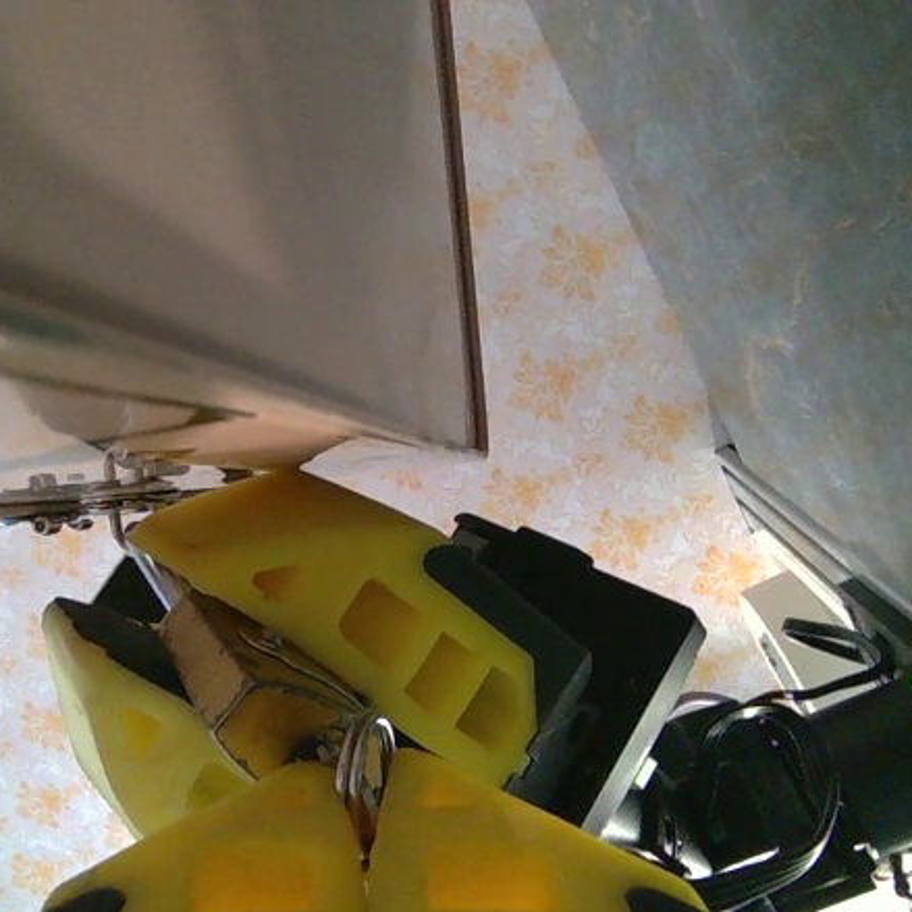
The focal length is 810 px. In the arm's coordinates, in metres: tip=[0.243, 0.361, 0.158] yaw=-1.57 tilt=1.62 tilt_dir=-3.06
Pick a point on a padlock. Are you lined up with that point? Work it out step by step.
Padlock: at (242, 688)
Going straight down, the gripper lands: right of the picture
Error right in the picture ≈ -0.019 m
Error up in the picture ≈ -0.003 m
Picture right, in the arm's axes = (cos(yaw), sin(yaw)) = (cos(-1.57), sin(-1.57)) = (0.001, -1.000)
Picture up, in the arm's axes = (-sin(yaw), cos(yaw)) = (1.000, 0.001)
Move = error right × picture right + error up × picture up = -0.019 × (0.001, -1.000) + (-0.003) × (1.000, 0.001) = (-0.003, 0.019) m
New position = tip + move = (0.243, 0.361) + (-0.003, 0.019) = (0.240, 0.380) m
Distance to move = √((-0.003)² + 0.019²) = 0.019 m
Lined up (within 0.02 m)? 0.019 < 0.02, so yes
